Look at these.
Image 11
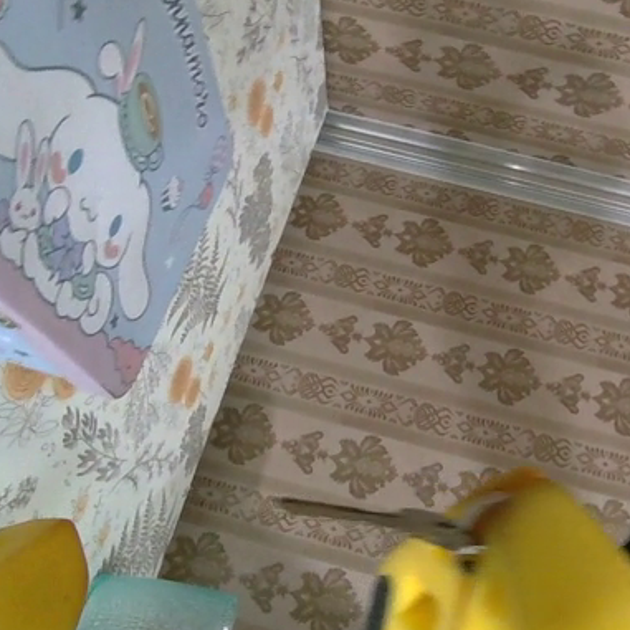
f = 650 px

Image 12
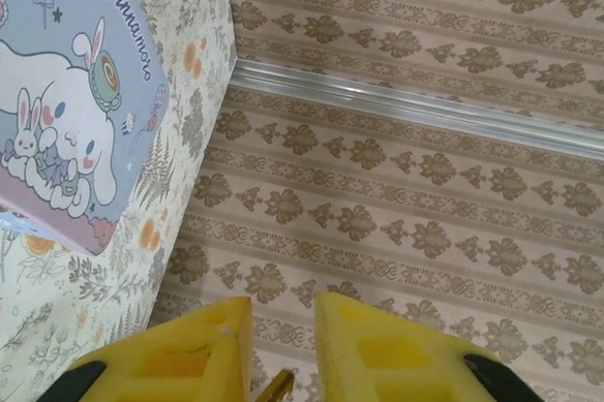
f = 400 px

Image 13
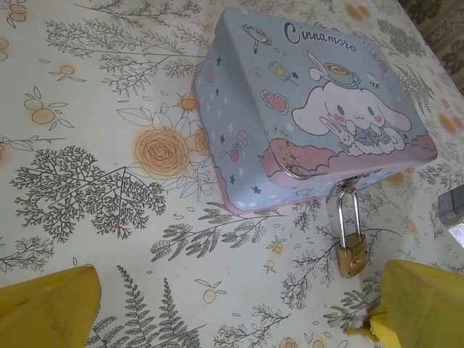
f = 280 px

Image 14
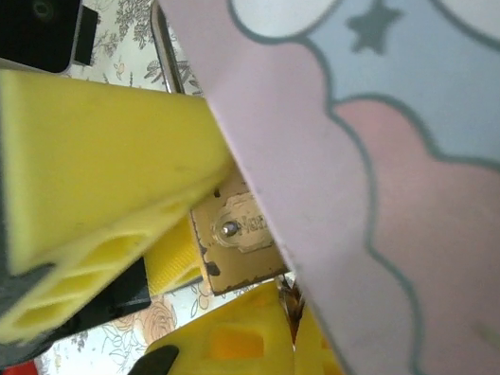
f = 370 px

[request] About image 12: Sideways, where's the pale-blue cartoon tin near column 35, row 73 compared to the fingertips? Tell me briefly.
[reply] 98 mm to the left, roughly.
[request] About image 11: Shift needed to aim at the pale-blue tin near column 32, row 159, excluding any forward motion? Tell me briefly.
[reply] The move is 92 mm to the left and 35 mm up.
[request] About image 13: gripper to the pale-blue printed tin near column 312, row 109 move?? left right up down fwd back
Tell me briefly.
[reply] Shift 48 mm to the right, 30 mm up and 112 mm forward.
